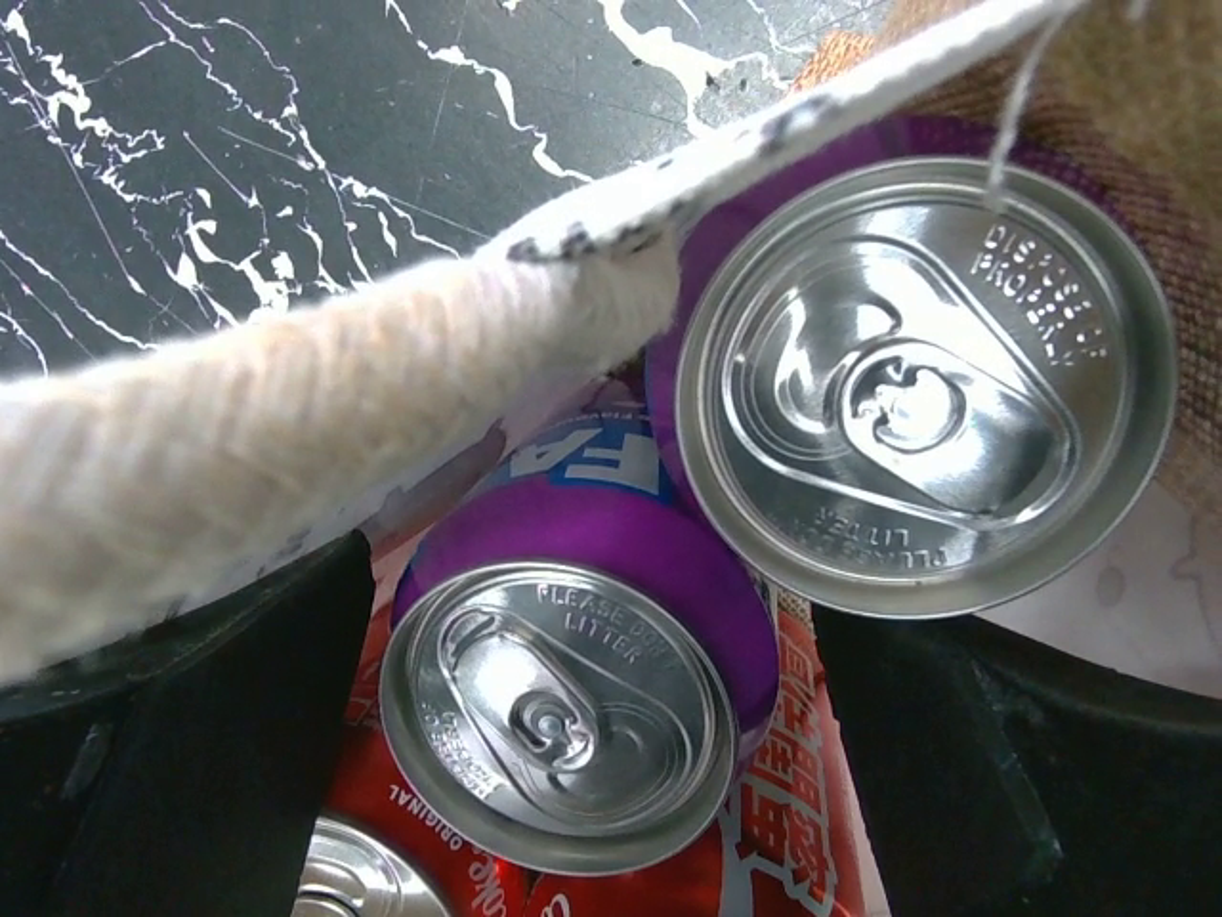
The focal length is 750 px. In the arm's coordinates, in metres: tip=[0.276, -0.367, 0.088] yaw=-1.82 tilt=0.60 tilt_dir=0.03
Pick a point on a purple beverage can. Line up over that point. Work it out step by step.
Purple beverage can: pixel (583, 667)
Where the gripper would land: (588, 558)
Offset right in the image ~ 0.008 m
Offset up in the image ~ 0.003 m
Image right, in the arm's axes = (cos(yaw), sin(yaw)) = (cos(-1.82), sin(-1.82)) = (-0.247, -0.969)
Image up, in the arm's axes = (-sin(yaw), cos(yaw)) = (0.969, -0.247)
Move = offset right * image right + offset up * image up = 0.008 * (-0.247, -0.969) + 0.003 * (0.969, -0.247) = (0.001, -0.008) m
Goal = tip + move = (0.276, -0.367) + (0.001, -0.008) = (0.277, -0.375) m
Distance to move = sqrt(0.001**2 + (-0.008)**2) = 0.008 m
Lined up to begin with (within 0.02 m)? 0.008 < 0.02, so yes
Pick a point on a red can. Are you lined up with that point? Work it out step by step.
Red can: pixel (774, 858)
Where the gripper would land: (588, 558)
Offset right in the image ~ 0.038 m
Offset up in the image ~ -0.040 m
Image right, in the arm's axes = (cos(yaw), sin(yaw)) = (cos(-1.82), sin(-1.82)) = (-0.247, -0.969)
Image up, in the arm's axes = (-sin(yaw), cos(yaw)) = (0.969, -0.247)
Move = offset right * image right + offset up * image up = 0.038 * (-0.247, -0.969) + (-0.040) * (0.969, -0.247) = (-0.048, -0.027) m
Goal = tip + move = (0.276, -0.367) + (-0.048, -0.027) = (0.228, -0.394) m
Distance to move = sqrt((-0.048)**2 + (-0.027)**2) = 0.055 m
Lined up (within 0.02 m)? 0.055 >= 0.02, so no
